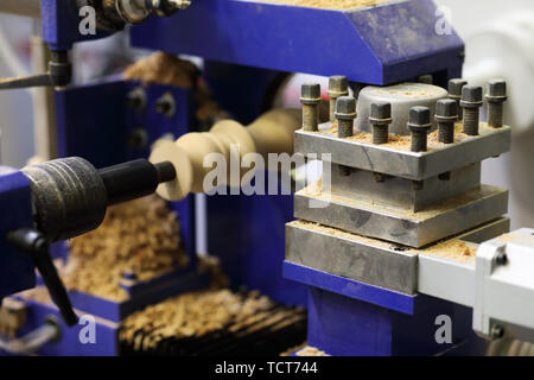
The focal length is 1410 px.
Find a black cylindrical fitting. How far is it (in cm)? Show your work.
Position in the image: (134, 179)
Edge pixels: (105, 185), (173, 170)
Size in the image = √((173 − 105)² + (185 − 170)²) = 70 px
Actual size ≈ 6.1 cm
Depth = focal length × actual size / size in the image = 1410 × 6.1 / 70 = 122.9 cm
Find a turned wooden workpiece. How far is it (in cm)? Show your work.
Position in the image: (221, 143)
Edge pixels: (158, 188), (300, 119)
Size in the image = √((300 − 158)² + (188 − 119)²) = 158 px
Actual size ≈ 14.9 cm
Depth = focal length × actual size / size in the image = 1410 × 14.9 / 158 = 133.0 cm
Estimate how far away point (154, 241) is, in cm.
153.0
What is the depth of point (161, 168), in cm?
127.6
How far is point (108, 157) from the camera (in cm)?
156.5
